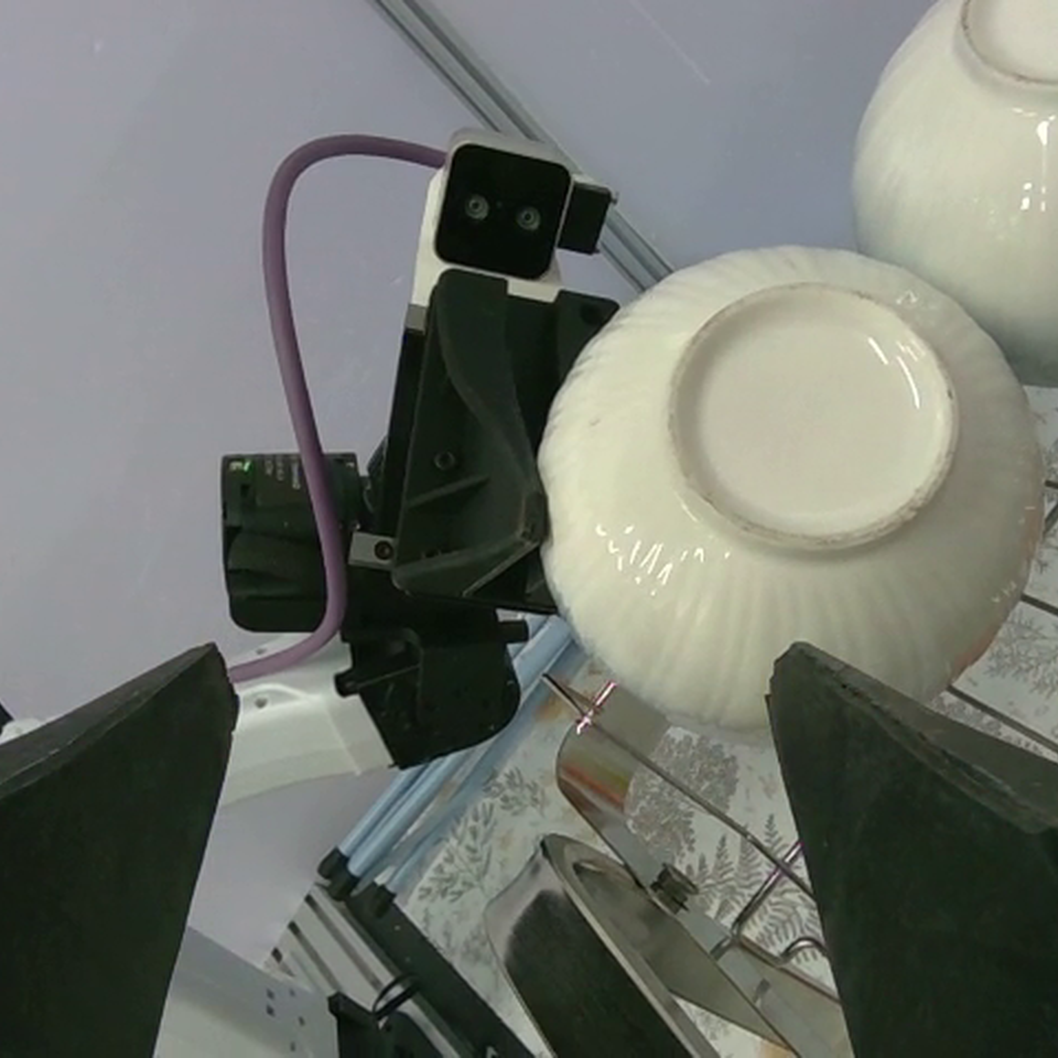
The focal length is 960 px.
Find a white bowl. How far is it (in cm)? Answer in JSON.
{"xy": [790, 452], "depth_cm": 19.2}
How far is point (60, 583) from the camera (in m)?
0.790
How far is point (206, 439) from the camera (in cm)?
83.4
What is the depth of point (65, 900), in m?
0.092
